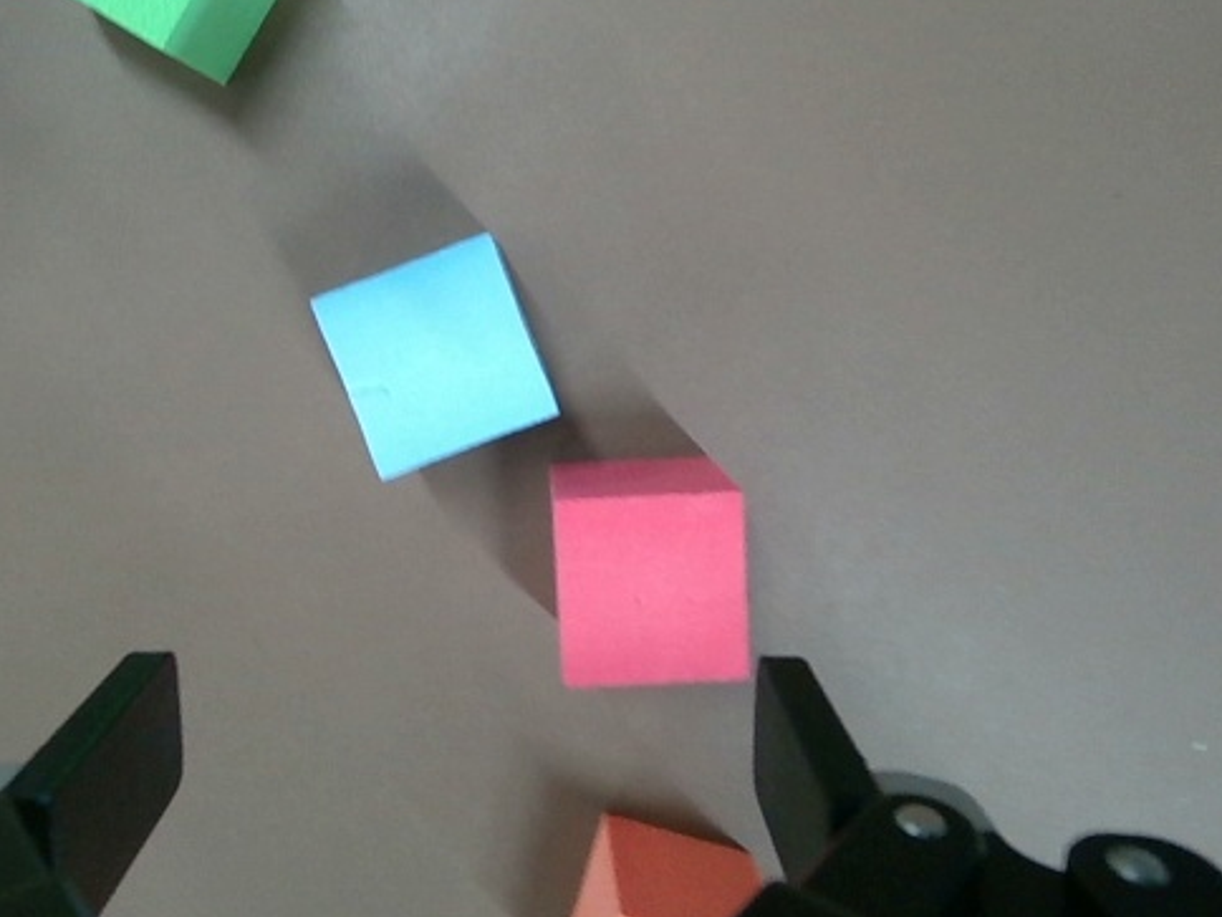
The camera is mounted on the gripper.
1. For a loop over y counting down from height-1 in top-left-origin pixel coordinates, which is reached first, the orange block @ 652,885 or the blue block @ 433,349?
The orange block
2. If the pink cube @ 647,531 tows the blue block @ 433,349 behind it, which way is the pair heading in the image, left or right?
Right
3. If the box drawn around the pink cube @ 647,531 is expanded until it covers the blue block @ 433,349 too, which vertical edge of the box stays where it was, the left or right one?
Right
